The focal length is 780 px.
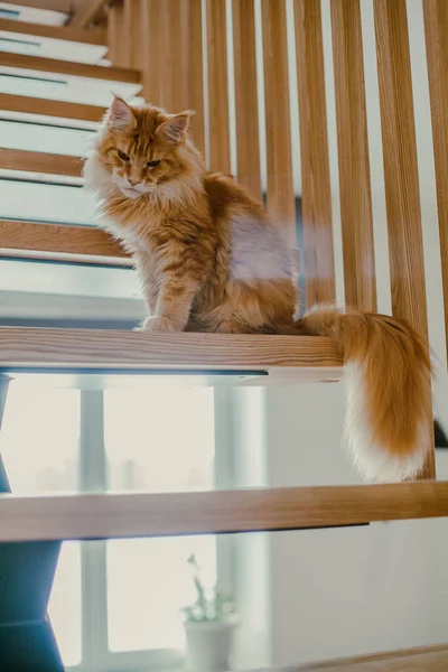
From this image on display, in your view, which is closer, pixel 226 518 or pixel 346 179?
pixel 226 518

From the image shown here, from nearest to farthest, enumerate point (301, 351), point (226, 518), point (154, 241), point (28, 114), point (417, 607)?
point (226, 518) < point (301, 351) < point (154, 241) < point (28, 114) < point (417, 607)

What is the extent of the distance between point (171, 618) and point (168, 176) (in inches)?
127

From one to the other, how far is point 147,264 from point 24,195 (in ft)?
1.35

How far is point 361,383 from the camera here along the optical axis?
4.16 feet

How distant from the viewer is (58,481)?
4.12m

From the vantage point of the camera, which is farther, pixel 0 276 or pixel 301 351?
pixel 0 276

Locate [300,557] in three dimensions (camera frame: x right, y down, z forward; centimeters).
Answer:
(39, 112, 394)

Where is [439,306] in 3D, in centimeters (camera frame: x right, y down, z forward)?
(91, -13, 329)

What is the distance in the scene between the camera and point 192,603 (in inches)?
165

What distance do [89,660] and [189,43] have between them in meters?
3.18

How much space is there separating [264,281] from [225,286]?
0.08 metres

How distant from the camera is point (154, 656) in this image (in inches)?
163

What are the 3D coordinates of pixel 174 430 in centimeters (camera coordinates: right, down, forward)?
(-28, 52, 432)

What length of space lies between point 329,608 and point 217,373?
9.74ft

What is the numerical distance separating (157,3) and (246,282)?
1.30 meters

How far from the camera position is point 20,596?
1.13m

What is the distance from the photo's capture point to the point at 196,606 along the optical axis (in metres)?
3.99

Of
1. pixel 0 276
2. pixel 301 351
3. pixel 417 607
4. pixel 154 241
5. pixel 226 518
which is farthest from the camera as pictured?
pixel 417 607

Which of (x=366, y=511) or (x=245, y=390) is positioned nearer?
(x=366, y=511)

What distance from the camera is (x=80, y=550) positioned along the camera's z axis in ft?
13.4

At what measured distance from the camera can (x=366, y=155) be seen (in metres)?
1.45

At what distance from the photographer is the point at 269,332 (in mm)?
1523
